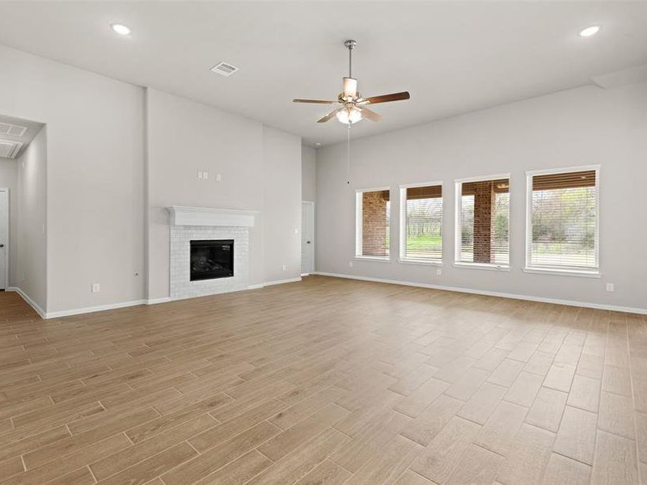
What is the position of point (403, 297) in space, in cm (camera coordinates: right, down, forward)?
(148, 102, 641)

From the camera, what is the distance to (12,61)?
14.1ft

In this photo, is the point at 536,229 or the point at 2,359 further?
the point at 536,229

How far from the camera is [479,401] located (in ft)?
8.13

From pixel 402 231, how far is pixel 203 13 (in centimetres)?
585

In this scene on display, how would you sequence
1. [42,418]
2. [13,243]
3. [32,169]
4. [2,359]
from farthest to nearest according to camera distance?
[13,243] → [32,169] → [2,359] → [42,418]

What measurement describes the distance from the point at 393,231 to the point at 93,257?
19.9 feet

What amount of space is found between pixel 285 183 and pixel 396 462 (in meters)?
7.02

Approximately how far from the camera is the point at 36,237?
5219 millimetres

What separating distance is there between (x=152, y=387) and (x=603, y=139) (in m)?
7.02

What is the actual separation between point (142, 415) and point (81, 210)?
13.1 ft

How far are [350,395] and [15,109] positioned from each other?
546 cm

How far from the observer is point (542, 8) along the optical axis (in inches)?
144

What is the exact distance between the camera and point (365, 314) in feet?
16.4

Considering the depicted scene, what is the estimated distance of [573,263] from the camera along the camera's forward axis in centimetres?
585

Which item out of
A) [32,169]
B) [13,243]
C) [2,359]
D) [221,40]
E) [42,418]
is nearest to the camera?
[42,418]

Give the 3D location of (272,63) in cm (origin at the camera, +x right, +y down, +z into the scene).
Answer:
(-73, -252, 475)

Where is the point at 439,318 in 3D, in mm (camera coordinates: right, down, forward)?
(1627, 1065, 4847)

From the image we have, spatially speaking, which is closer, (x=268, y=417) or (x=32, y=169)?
(x=268, y=417)

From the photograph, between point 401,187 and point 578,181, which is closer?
point 578,181

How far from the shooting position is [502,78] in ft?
17.4

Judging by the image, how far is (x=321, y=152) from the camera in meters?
9.61

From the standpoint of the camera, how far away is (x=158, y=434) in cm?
198
